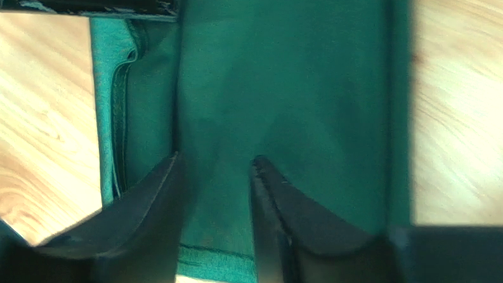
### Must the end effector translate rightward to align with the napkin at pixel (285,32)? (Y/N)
Y

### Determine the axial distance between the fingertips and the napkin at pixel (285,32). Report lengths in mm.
65

